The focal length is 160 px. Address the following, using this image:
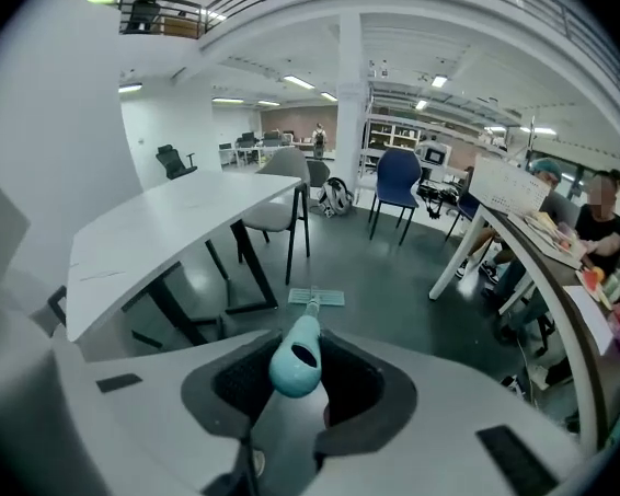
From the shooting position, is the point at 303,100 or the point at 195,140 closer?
the point at 195,140

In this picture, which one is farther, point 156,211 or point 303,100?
point 303,100

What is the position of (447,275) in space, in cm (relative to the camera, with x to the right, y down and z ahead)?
(87.2, 17.3, 87.4)

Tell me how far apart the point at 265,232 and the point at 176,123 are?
346.6 cm

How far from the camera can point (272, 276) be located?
3.831ft

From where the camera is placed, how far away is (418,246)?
1.483 m

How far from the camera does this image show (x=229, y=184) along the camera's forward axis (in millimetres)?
513

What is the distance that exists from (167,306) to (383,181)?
1.805 metres

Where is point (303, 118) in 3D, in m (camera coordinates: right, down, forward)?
(-0.171, -4.094, 4.457)

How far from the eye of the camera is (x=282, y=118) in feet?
15.191

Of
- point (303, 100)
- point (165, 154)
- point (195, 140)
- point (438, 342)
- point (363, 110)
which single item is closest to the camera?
point (438, 342)

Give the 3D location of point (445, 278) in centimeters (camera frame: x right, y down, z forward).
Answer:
(87.2, 19.7, 89.1)

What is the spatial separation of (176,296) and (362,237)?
1.657m

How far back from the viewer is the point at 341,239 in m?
1.546

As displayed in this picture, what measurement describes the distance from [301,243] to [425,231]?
1.454 m

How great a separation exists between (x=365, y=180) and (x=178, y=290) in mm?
2459

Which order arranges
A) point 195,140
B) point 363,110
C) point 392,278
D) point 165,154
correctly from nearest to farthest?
point 392,278 → point 363,110 → point 165,154 → point 195,140

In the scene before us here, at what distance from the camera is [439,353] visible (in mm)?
712

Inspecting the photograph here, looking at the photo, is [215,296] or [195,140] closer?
[215,296]

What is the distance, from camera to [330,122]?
430.9 cm

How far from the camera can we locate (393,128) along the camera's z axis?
4.398m

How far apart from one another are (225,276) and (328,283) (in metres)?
0.717

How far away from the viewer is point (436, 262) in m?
1.314
